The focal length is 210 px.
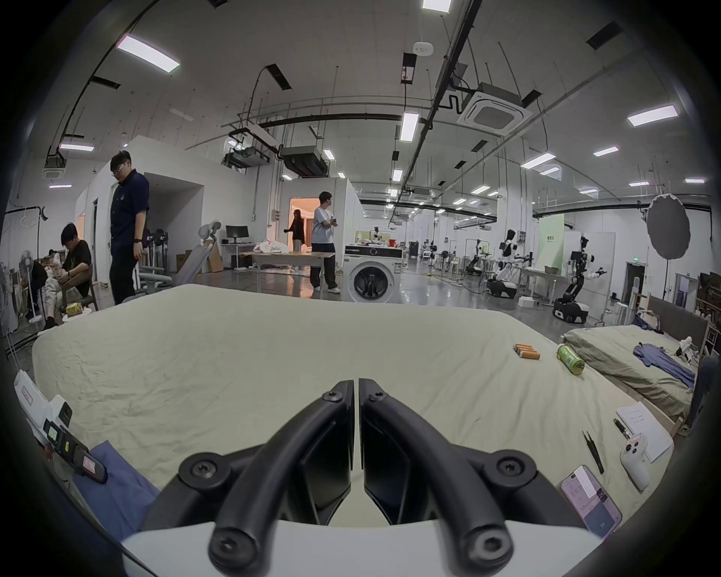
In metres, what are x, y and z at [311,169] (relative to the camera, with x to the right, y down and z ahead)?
(-1.518, -3.732, 5.886)

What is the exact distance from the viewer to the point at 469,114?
244.6cm

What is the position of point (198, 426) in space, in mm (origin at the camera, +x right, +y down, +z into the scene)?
(-271, 231, 239)

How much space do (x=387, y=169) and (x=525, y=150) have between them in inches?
215.44

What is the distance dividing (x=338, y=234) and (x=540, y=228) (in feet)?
20.11

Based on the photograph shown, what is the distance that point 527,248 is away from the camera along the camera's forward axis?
5565 mm

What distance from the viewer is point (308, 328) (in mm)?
712

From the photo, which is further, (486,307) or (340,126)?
(340,126)

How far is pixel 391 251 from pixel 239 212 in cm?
589.6

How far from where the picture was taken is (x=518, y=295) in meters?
4.43

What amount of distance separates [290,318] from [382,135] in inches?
330.79

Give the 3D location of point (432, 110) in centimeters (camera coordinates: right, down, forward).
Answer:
(136.6, -341.5, 299.0)

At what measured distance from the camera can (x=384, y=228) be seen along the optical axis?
7832 millimetres

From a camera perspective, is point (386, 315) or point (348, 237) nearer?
point (386, 315)

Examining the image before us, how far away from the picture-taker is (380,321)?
32.37 inches

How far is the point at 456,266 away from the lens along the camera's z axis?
24.689 feet

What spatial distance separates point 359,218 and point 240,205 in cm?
440.0

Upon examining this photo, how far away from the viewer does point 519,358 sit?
528 millimetres

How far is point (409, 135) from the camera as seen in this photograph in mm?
3881

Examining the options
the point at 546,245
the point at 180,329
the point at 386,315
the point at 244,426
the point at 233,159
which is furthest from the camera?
the point at 233,159

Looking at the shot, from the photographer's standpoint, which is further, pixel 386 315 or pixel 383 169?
pixel 383 169

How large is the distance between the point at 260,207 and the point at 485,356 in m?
7.27

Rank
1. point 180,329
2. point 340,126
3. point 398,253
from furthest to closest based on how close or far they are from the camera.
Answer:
1. point 340,126
2. point 398,253
3. point 180,329
